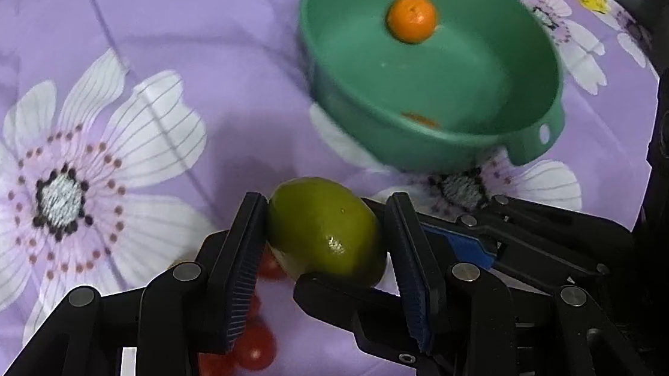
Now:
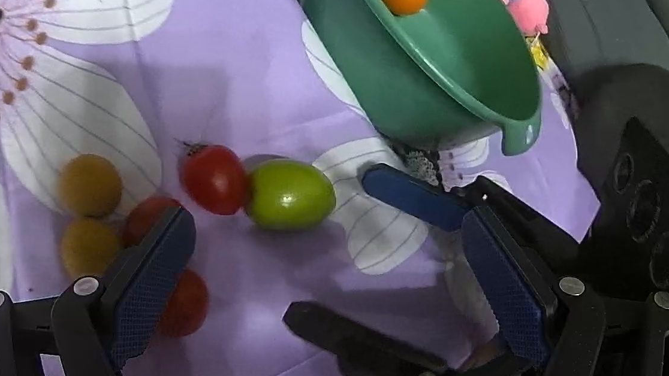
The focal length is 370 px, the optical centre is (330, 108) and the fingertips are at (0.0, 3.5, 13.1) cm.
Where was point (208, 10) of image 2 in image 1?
[233, 124]
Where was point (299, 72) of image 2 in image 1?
[317, 150]
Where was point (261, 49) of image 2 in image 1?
[283, 141]
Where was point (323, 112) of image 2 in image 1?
[346, 176]
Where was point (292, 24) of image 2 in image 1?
[302, 112]
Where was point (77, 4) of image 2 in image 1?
[137, 158]
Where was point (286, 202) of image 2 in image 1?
[333, 243]
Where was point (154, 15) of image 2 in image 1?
[196, 145]
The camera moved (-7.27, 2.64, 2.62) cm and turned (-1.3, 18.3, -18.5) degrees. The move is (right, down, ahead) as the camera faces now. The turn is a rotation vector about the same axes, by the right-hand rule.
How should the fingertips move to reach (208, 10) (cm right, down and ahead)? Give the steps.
Same point in image 1: (233, 124)
Lens distortion: small
With the camera's turn undone = (233, 124) rotated by (1.3, -18.3, 18.5) degrees = (93, 60)
Disparity in x = 93 - 208 = -115 px
Pixels from centre = 93 - 330 = -237 px
Depth = (focal length * move right - pixels from centre * move ahead) / disparity = (370 * (-7.27) - (-237) * 2.62) / (-115) = (-2689.9 - (-620.94)) / (-115) = -2068.96 / (-115) = 18.0 cm
Right of the camera ≈ -6.4 cm
Down from the camera ≈ -5.1 cm
From the fingertips = (right, down, depth) - fingertips = (-6.4, -5.1, 18.0) - (0.0, 3.5, 13.1) = (-6.4, -8.6, 4.9) cm
Would the fingertips close on that exact spot? no
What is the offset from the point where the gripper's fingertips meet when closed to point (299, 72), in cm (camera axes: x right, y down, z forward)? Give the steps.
Same point in image 1: (317, 150)
Lens distortion: small
With the camera's turn undone = (317, 150) rotated by (1.3, -18.3, 18.5) degrees = (183, 118)
Disparity in x = 183 - 299 = -116 px
Pixels from centre = 183 - 330 = -147 px
Depth = (focal length * move right - pixels from centre * move ahead) / disparity = (370 * (-7.27) - (-147) * 2.62) / (-116) = (-2689.9 - (-385.14)) / (-116) = -2304.76 / (-116) = 19.9 cm
Right of the camera = (x - centre x) * depth / focal length = (299 - 330) * 19.9 / 370 = -1.7 cm
Down from the camera = (y - centre y) * depth / focal length = (72 - 108) * 19.9 / 370 = -1.9 cm
From the fingertips = (right, down, depth) - fingertips = (-1.7, -1.9, 19.9) - (0.0, 3.5, 13.1) = (-1.7, -5.4, 6.8) cm
Would the fingertips close on that exact spot? no
